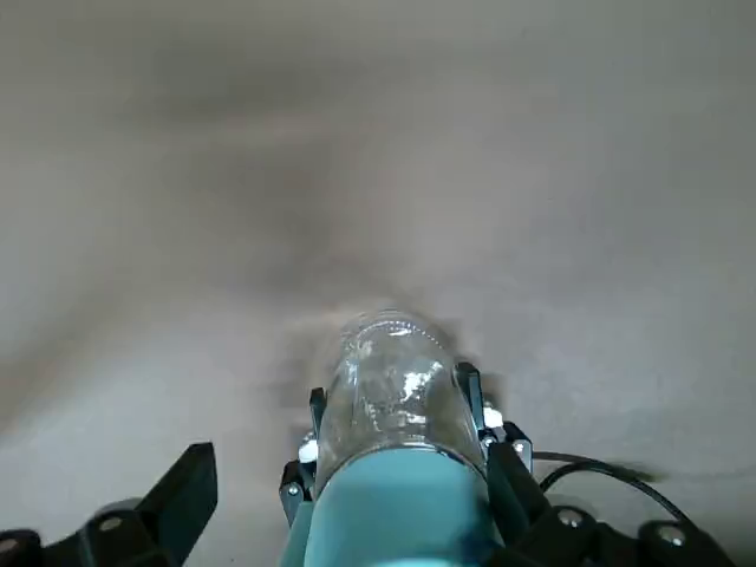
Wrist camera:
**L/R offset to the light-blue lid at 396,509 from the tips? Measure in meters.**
0.014 to the right

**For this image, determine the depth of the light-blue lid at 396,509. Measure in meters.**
0.137

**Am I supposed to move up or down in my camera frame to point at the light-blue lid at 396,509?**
down

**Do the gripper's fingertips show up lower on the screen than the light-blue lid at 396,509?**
no

